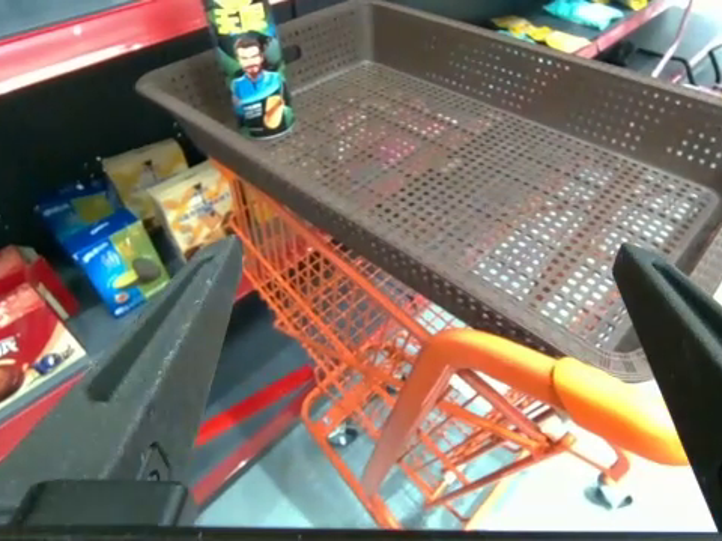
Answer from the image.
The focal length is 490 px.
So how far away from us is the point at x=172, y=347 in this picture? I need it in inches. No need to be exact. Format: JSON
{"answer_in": 3}
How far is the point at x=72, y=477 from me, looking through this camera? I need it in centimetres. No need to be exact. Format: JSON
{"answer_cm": 6}
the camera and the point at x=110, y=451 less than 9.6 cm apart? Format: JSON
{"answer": true}
